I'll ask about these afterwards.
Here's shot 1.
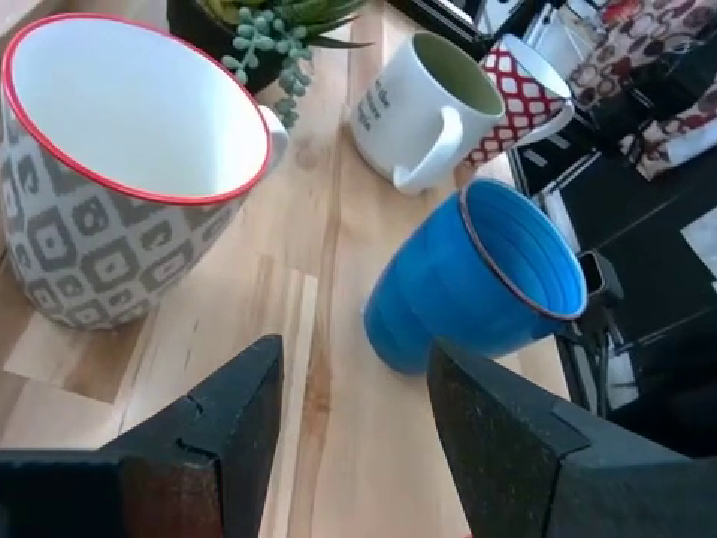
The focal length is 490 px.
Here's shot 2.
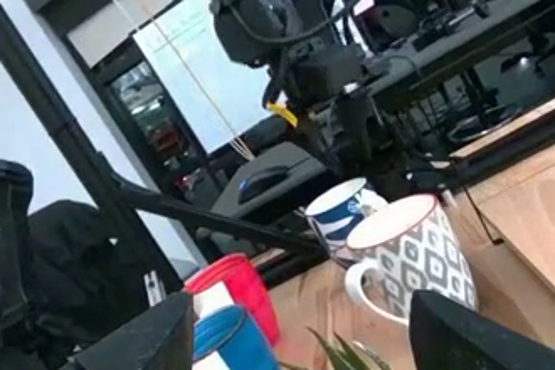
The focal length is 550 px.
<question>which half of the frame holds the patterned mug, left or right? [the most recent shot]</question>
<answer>right</answer>
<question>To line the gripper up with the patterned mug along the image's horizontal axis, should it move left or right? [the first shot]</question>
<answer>left</answer>
